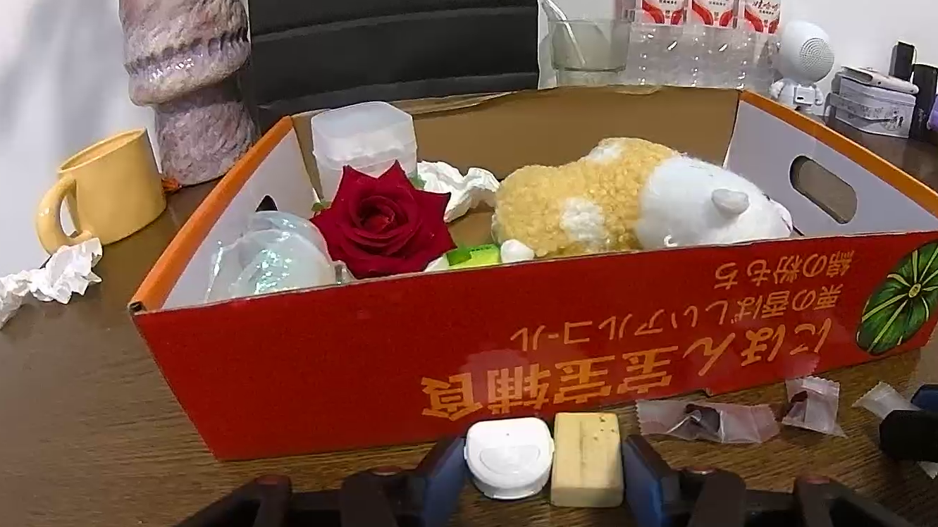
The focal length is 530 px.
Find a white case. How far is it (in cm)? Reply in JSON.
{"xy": [509, 456], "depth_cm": 15.9}
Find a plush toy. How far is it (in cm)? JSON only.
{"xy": [640, 206], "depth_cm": 23.3}
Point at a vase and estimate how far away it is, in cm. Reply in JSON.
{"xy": [185, 51], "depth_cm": 34.0}
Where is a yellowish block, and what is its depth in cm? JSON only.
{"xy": [588, 460], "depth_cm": 15.9}
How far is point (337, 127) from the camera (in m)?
0.226
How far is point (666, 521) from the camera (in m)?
0.100
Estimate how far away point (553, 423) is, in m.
0.173
